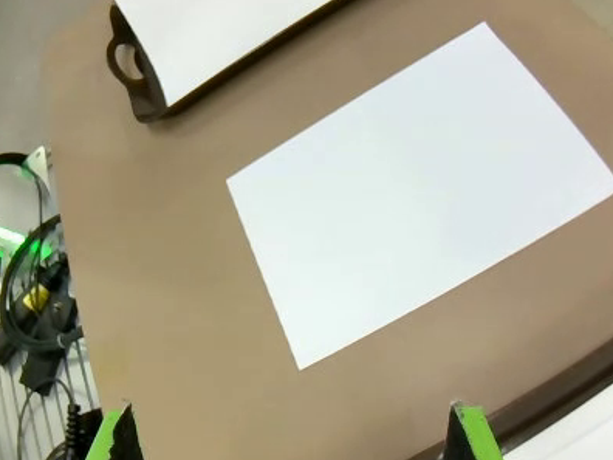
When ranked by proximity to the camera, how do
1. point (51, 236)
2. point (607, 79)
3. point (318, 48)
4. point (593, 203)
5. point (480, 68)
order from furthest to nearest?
point (51, 236) → point (318, 48) → point (480, 68) → point (607, 79) → point (593, 203)

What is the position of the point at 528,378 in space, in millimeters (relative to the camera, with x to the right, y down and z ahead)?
(158, 104, 364)

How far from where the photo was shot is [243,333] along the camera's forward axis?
47.0 cm

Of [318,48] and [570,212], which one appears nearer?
[570,212]

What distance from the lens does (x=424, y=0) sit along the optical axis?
53.6 centimetres

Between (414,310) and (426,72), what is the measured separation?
0.226 metres

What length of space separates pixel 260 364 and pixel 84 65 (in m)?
0.538

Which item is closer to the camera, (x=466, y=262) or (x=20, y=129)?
(x=466, y=262)

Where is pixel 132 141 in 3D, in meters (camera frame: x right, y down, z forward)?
(-0.203, -0.105, 0.628)

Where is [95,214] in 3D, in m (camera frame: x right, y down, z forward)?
(-0.240, -0.019, 0.605)

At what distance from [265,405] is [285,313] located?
78 millimetres

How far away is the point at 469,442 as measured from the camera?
0.111 m

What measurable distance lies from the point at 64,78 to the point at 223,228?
0.427m

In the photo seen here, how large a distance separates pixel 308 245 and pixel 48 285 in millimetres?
498

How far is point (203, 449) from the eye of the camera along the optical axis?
44.1cm

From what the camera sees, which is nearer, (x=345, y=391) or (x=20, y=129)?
(x=345, y=391)

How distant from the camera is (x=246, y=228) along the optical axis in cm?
51.2

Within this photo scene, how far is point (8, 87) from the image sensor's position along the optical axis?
2.662 m

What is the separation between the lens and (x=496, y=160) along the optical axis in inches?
17.29

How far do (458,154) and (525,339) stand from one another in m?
0.165

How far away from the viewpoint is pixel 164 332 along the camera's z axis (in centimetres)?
50.3

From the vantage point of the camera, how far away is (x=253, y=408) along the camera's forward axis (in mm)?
439

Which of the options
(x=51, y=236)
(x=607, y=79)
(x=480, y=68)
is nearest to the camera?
(x=607, y=79)
